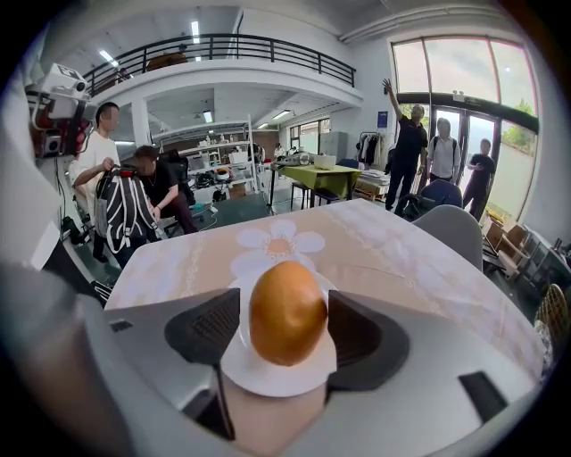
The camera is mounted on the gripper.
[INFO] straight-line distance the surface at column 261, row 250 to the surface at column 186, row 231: 61 inches
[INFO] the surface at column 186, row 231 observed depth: 53 inches
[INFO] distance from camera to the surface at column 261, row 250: 9 inches
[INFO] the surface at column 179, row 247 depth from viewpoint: 10 inches
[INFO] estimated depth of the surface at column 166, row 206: 46 inches
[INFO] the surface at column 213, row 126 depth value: 84 inches
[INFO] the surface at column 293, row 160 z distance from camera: 59 inches
